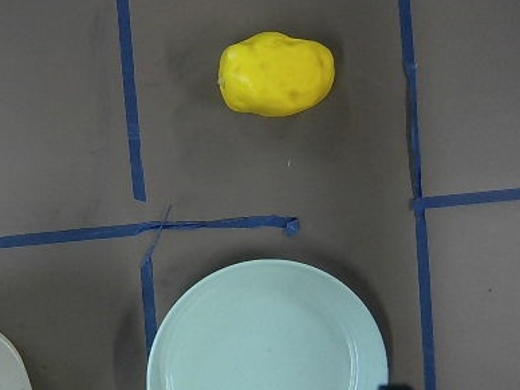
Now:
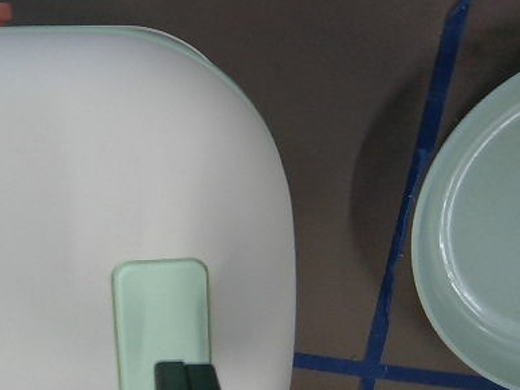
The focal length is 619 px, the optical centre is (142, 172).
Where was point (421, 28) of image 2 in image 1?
[128, 277]
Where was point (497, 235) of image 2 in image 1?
out of view
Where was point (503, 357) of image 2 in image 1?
out of view
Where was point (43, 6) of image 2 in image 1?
out of view
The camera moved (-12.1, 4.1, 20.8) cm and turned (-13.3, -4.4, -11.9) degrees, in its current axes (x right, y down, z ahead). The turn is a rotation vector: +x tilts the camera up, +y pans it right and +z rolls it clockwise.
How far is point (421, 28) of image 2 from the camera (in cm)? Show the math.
Same point in image 1: (128, 277)
Lens distortion: small
Without the rotation = (128, 277) rotated by (13.3, 4.4, 11.9) degrees = (169, 133)
Disparity in x = 169 − 421 = -252 px
Pixels from centre = 169 − 142 = 27 px
Depth = (focal length × move right − pixels from centre × move ahead) / disparity = (619 × (-12.1) − 27 × 20.8) / (-252) = (-7489.9 − 561.6) / (-252) = -8051.5 / (-252) = 32.0 cm
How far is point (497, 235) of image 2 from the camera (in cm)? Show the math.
Same point in image 1: out of view, so can't triangulate
Depth ≈ 33.2 cm
